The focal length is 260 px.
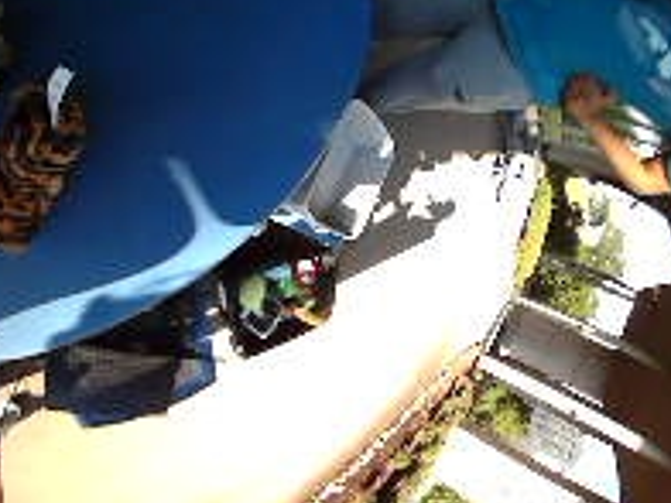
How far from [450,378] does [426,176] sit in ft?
18.288

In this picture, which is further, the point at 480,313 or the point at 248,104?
the point at 480,313

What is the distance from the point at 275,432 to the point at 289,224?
2034mm

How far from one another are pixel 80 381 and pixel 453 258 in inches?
148.25

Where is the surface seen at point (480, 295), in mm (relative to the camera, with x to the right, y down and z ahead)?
(3215, 887, 5263)

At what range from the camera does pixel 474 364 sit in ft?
23.345

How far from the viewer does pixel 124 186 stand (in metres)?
0.220

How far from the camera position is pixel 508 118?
3.620 m

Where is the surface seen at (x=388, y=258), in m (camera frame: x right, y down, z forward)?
(0.453, 0.055, 2.196)

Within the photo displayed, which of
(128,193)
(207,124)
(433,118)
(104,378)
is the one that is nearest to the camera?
(128,193)

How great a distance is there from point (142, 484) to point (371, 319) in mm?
2355

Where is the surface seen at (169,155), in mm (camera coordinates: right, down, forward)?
(-183, -115, 248)

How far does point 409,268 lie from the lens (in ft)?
8.428

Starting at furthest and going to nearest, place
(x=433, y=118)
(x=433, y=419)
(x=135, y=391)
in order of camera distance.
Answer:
(x=433, y=419) > (x=433, y=118) > (x=135, y=391)

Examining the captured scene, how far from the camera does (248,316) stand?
0.961 m

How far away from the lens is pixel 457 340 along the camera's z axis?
5.167 meters

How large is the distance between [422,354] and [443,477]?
387.1 cm

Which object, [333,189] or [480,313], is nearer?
[333,189]

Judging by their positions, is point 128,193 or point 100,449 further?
point 100,449

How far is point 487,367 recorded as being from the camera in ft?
22.483

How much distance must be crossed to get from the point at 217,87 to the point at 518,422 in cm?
881.6

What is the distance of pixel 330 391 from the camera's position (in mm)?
2272

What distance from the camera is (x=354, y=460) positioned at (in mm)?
3518
